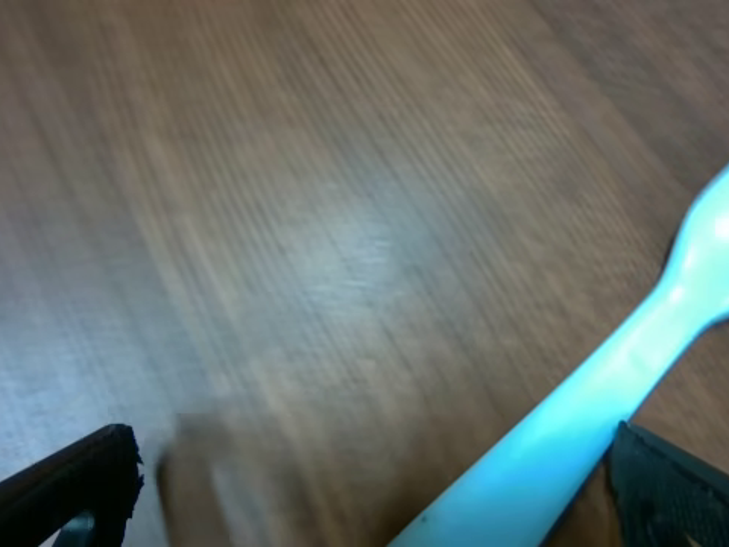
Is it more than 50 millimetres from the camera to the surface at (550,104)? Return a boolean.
True
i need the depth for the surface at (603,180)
115 millimetres.
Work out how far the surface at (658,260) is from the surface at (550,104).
45 millimetres.
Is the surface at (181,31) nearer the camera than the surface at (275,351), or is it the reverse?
The surface at (275,351).
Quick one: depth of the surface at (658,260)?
110 millimetres.
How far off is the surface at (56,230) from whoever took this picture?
122 millimetres.
